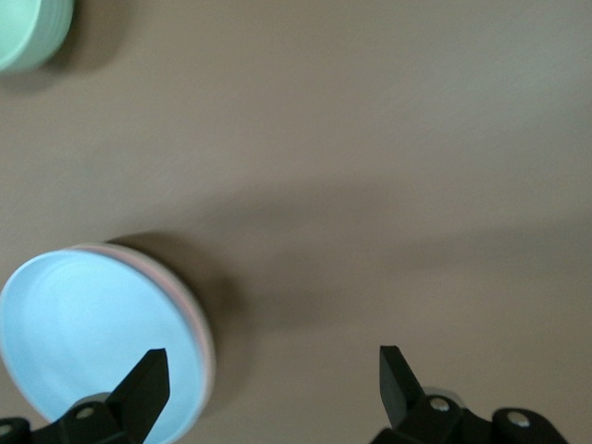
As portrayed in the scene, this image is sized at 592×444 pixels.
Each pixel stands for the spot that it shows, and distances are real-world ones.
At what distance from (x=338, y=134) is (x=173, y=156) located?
0.140 meters

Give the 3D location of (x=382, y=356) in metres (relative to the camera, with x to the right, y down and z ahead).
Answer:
(0.033, 0.052, 0.139)

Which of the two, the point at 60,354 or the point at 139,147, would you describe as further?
the point at 60,354

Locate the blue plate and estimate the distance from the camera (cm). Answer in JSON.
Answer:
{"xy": [92, 334], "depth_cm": 32.9}

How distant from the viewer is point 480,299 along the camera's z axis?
0.276 metres

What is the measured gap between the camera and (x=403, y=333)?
293mm

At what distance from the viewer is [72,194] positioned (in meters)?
0.325

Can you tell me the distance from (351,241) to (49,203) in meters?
0.280

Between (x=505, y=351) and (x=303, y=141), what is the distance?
230 mm

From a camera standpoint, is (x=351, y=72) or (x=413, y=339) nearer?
(x=351, y=72)

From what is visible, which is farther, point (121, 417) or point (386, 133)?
point (386, 133)

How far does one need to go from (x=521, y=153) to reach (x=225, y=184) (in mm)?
225

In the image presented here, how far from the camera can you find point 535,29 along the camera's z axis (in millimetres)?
237

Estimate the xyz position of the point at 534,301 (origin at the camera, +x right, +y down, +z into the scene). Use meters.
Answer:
(0.179, 0.059, 0.269)

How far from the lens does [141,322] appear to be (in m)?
0.314

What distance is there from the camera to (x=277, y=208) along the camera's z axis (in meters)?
0.294

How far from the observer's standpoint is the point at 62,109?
311 millimetres

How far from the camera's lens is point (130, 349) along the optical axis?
12.79 inches
